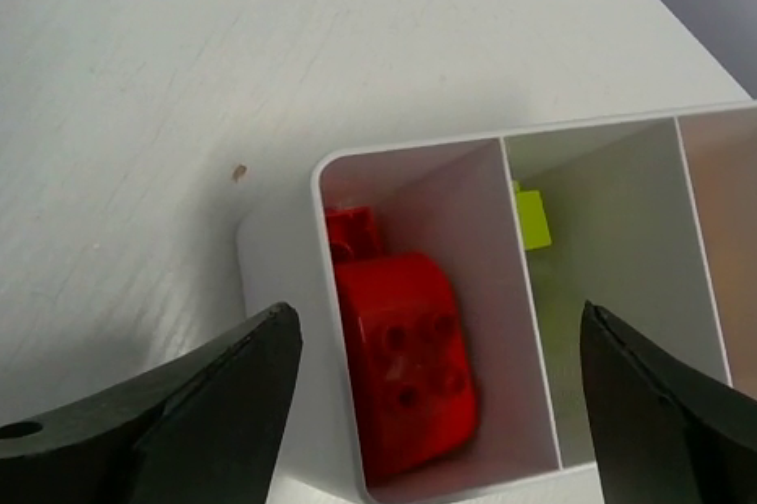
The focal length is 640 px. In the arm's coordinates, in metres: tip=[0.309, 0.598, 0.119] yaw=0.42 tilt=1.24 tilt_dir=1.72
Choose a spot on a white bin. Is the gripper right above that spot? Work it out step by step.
White bin: pixel (683, 247)
Going straight down, the gripper lands at: (376, 331)
Gap right in the image ≈ 0.078 m
Gap up in the image ≈ 0.028 m
Image right, in the arm's axes = (cos(yaw), sin(yaw)) = (cos(0.42), sin(0.42)) = (0.913, 0.408)
Image up, in the arm's axes = (-sin(yaw), cos(yaw)) = (-0.408, 0.913)
Move = gap right · image right + gap up · image up = 0.078 · (0.913, 0.408) + 0.028 · (-0.408, 0.913) = (0.060, 0.057) m
Goal = tip + move = (0.309, 0.598) + (0.060, 0.057) = (0.369, 0.655) m
Distance to move = √(0.060² + 0.057²) = 0.083 m
Lined up (within 0.02 m)? 0.083 ≥ 0.02, so no
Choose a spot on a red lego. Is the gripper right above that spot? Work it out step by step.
Red lego: pixel (416, 402)
Going straight down, the gripper lands at: (376, 331)
Gap right in the image ≈ 0.014 m
Gap up in the image ≈ -0.018 m
Image right, in the arm's axes = (cos(yaw), sin(yaw)) = (cos(0.42), sin(0.42)) = (0.913, 0.408)
Image up, in the arm's axes = (-sin(yaw), cos(yaw)) = (-0.408, 0.913)
Move = gap right · image right + gap up · image up = 0.014 · (0.913, 0.408) + (-0.018) · (-0.408, 0.913) = (0.020, -0.011) m
Goal = tip + move = (0.309, 0.598) + (0.020, -0.011) = (0.329, 0.587) m
Distance to move = √(0.020² + (-0.011)²) = 0.023 m
Lined up (within 0.02 m)? 0.023 ≥ 0.02, so no
